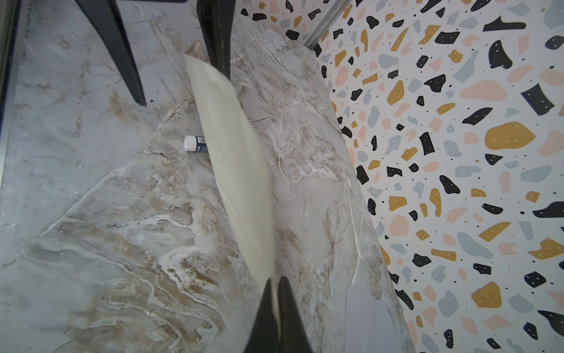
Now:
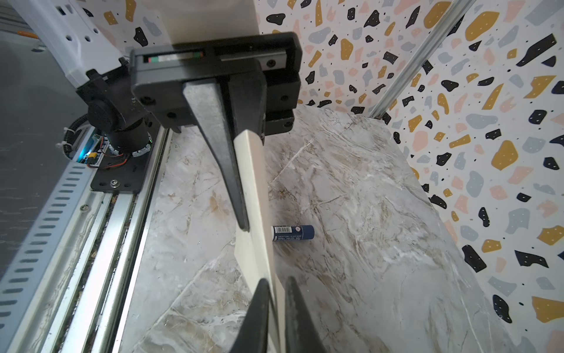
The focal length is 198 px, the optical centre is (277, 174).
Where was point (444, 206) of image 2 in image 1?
[350, 136]
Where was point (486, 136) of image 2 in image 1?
[388, 75]
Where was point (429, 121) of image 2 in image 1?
[351, 57]
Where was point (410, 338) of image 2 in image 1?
[311, 227]
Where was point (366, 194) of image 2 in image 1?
[291, 118]
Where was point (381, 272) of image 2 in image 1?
[296, 183]
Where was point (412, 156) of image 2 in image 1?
[334, 91]
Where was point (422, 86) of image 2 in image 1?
[351, 19]
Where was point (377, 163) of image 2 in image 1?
[304, 91]
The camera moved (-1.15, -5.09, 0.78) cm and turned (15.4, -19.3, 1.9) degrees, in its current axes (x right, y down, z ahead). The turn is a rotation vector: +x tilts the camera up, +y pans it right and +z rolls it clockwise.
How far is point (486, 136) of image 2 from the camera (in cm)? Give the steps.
Same point in image 1: (388, 75)
Lens distortion: small, but non-square pixels can throw off triangulation
Depth by eye: about 49.2 cm
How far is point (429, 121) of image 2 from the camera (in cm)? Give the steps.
Same point in image 1: (351, 57)
Lens distortion: small, but non-square pixels can throw off triangulation
Depth by eye: about 62.4 cm
